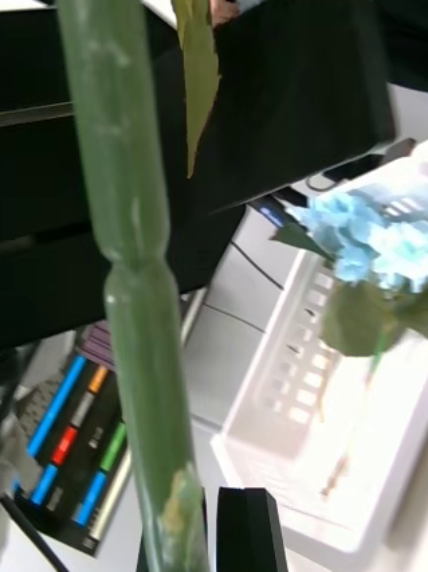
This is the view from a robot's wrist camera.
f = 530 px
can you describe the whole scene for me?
a green, jointed stalk crosses the view up close, with a pointed green leaf hanging near the top. behind it are big black shapes, a white basket with holes in its side, and light blue flowers with green leaves. at the lower left there's a dark item with blue, red, orange and green stripes, all on a pale surface.
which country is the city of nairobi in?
kenya
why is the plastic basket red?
it isn't red, it's white
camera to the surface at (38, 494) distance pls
5.6 ft.
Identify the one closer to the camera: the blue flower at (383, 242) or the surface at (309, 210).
The blue flower at (383, 242).
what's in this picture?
a thick green stem-like stalk runs down the front of the view, with a white plastic basket, pale blue flowers and some large black objects behind it.
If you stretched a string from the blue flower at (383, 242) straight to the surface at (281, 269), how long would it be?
5.6 ft.
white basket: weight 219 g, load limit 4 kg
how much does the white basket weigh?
219 g
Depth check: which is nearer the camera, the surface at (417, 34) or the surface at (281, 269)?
The surface at (417, 34).
